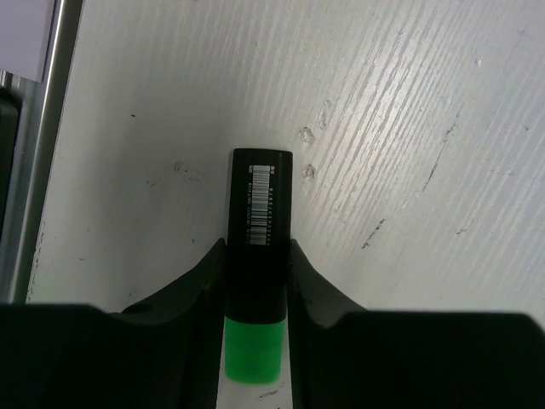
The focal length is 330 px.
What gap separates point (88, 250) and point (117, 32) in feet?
0.307

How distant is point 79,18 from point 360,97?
0.375 feet

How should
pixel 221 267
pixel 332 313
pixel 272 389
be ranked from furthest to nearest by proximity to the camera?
pixel 272 389 > pixel 221 267 > pixel 332 313

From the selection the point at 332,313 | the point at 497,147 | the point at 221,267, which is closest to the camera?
the point at 332,313

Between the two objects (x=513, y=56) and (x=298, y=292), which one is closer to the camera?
(x=298, y=292)

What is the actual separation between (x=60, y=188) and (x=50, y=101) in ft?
0.120

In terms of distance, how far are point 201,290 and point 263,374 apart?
72 millimetres

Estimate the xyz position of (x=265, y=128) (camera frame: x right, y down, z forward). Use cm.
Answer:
(-0.3, -3.3, 13.6)

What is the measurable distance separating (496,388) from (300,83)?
0.400ft

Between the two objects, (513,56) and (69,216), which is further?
(69,216)

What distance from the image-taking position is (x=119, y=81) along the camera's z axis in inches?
5.26

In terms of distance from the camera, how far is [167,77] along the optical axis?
0.133m

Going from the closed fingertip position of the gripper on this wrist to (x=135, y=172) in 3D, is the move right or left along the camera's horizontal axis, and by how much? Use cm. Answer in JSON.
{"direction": "left", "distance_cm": 5.2}

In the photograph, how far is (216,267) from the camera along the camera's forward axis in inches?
4.29

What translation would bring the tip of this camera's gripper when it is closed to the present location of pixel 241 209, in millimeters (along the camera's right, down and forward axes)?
(-6, -17, -17)

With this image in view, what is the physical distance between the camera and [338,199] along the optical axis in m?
0.142

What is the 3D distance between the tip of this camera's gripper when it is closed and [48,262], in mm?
99

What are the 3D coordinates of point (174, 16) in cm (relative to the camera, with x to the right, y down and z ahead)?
(-3.8, -7.4, 12.7)

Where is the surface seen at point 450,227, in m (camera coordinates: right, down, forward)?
(0.077, 0.008, 0.143)

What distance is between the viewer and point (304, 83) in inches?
5.17

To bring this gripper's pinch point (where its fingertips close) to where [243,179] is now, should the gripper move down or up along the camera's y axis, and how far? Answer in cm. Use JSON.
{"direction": "up", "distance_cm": 2.8}

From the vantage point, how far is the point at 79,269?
154 millimetres

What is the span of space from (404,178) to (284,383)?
0.114 meters

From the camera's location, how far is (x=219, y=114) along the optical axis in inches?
5.33

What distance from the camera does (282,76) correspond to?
5.16 inches

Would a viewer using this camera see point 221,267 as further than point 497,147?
No

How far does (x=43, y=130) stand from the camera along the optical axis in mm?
139
